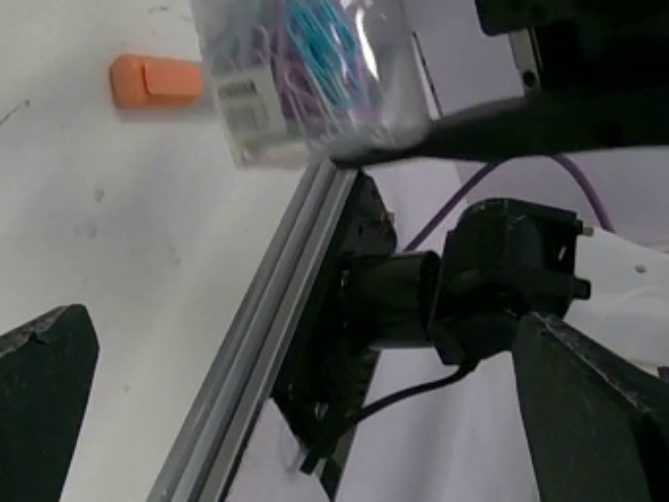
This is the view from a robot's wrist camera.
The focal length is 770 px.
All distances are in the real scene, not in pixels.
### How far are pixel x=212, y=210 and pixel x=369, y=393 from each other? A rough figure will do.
Looks like 22 centimetres.

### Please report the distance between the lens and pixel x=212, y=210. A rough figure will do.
I'd say 39 centimetres.

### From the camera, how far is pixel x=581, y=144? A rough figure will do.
The depth is 22 centimetres.

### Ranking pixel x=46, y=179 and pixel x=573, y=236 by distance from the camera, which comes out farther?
The farther one is pixel x=573, y=236.

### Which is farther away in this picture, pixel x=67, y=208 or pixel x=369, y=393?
Pixel x=369, y=393 is further away.

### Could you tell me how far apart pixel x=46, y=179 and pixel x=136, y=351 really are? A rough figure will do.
Around 8 centimetres, point to point.

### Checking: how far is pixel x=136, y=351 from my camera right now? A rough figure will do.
It's 33 centimetres away.

